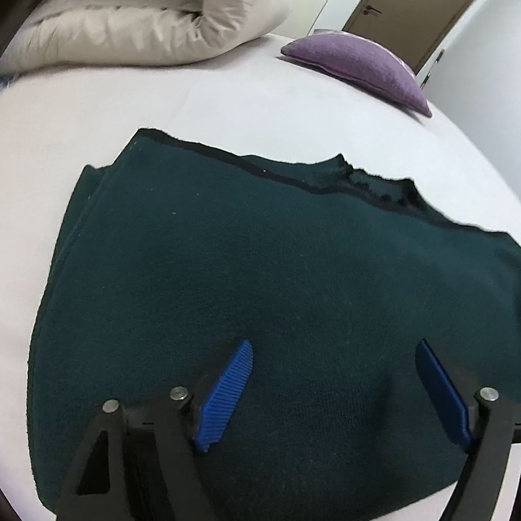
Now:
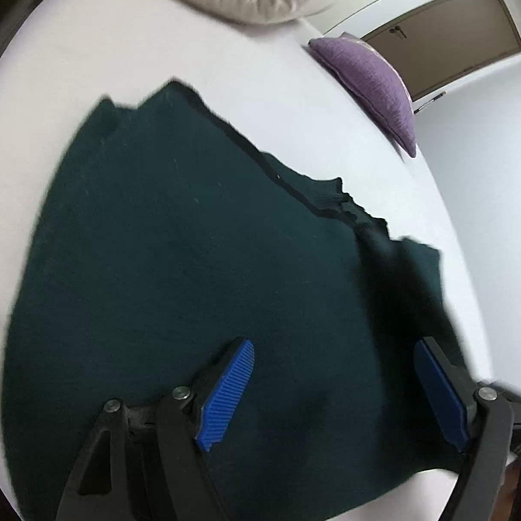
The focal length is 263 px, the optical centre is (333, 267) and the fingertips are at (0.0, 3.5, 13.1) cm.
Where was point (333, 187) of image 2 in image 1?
[334, 164]
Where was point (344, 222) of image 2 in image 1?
[353, 195]
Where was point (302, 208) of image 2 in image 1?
[298, 192]
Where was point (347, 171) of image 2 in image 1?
[353, 148]
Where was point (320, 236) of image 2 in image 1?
[324, 215]
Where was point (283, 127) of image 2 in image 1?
[267, 130]
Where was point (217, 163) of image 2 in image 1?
[191, 180]
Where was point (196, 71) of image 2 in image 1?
[164, 116]
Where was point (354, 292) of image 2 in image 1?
[368, 267]
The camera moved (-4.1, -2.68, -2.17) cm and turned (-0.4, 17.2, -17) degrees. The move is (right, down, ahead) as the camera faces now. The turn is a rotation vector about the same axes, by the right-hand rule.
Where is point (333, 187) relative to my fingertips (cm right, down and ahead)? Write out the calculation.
Same point in image 1: (334, 164)
Lens distortion: small
With the camera's turn undone = (334, 164) rotated by (0.4, -17.2, 17) degrees = (286, 152)
Parallax in x = 286 - 333 = -47 px
Pixels from centre = 286 - 333 = -47 px
Depth = (focal length × move right - pixels from centre × move ahead) / parallax = (263 × (-4.1) - (-47) × (-2.17)) / (-47) = (-1078.3 - 101.99) / (-47) = -1180.29 / (-47) = 25.1 cm
Right of the camera ≈ 0.0 cm
Down from the camera ≈ -7.9 cm
Offset = (right, down, depth) - fingertips = (0.0, -7.9, 25.1) - (0.0, 3.5, 13.1) = (0.0, -11.4, 12.0) cm
If I closed now, would that point be between the fingertips? no
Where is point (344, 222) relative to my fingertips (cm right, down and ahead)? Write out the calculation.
Same point in image 1: (353, 195)
Lens distortion: small
With the camera's turn undone = (353, 195) rotated by (0.4, -17.2, 17) degrees = (295, 190)
Parallax in x = 295 - 344 = -49 px
Pixels from centre = 295 - 333 = -38 px
Depth = (focal length × move right - pixels from centre × move ahead) / parallax = (263 × (-4.1) - (-38) × (-2.17)) / (-49) = (-1078.3 - 82.46) / (-49) = -1160.76 / (-49) = 23.7 cm
Right of the camera = (x - centre x) × depth / focal length = (344 - 333) × 23.7 / 263 = 1.0 cm
Down from the camera = (y - centre y) × depth / focal length = (222 - 267) × 23.7 / 263 = -4.1 cm
Offset = (right, down, depth) - fingertips = (1.0, -4.1, 23.7) - (0.0, 3.5, 13.1) = (1.0, -7.6, 10.6) cm
If I closed now, would that point be between the fingertips? no
